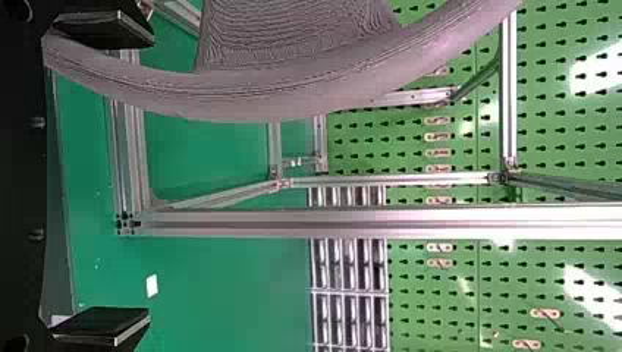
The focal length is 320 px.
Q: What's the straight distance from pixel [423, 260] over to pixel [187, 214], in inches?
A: About 36.5 inches, straight-line.
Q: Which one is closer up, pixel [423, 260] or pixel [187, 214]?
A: Pixel [187, 214] is closer.
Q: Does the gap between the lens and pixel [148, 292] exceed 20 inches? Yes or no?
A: no
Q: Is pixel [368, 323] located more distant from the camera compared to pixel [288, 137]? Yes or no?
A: yes
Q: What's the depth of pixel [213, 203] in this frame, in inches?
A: It's roughly 15.0 inches from the lens.
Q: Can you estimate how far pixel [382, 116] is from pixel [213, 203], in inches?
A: It's about 29.8 inches.
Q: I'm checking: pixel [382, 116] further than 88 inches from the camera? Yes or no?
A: no
